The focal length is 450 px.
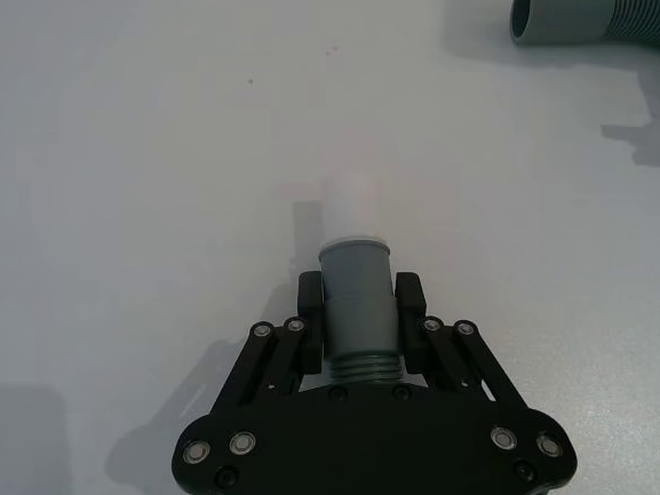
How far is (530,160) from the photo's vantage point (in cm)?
23.0

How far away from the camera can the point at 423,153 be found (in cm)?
22.4

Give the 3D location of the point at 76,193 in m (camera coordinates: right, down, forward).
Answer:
(-0.109, -0.023, 0.194)

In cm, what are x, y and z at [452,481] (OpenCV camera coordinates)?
(2.6, 4.9, 9.4)

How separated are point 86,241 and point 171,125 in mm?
67

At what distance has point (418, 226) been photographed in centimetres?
20.5

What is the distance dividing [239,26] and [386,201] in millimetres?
131

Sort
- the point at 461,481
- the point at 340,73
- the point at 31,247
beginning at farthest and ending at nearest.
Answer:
1. the point at 340,73
2. the point at 31,247
3. the point at 461,481

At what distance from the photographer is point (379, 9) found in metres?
0.265

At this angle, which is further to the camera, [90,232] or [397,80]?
[397,80]

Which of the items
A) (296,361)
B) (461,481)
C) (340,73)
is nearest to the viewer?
(461,481)

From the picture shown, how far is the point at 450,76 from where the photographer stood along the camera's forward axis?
248 mm

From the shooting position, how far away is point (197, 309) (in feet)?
0.588

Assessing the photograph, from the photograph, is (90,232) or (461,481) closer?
(461,481)

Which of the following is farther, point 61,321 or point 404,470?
point 61,321

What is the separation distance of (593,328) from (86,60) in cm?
27.2

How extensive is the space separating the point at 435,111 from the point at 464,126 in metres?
0.018

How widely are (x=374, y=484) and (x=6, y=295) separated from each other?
0.518 feet

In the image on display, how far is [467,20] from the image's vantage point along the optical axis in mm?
272

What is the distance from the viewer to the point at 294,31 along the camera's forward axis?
248 millimetres

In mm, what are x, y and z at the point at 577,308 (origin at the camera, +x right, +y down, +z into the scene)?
(111, 27, 198)

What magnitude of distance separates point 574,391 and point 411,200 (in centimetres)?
10.7

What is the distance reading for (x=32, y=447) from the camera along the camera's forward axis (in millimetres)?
155
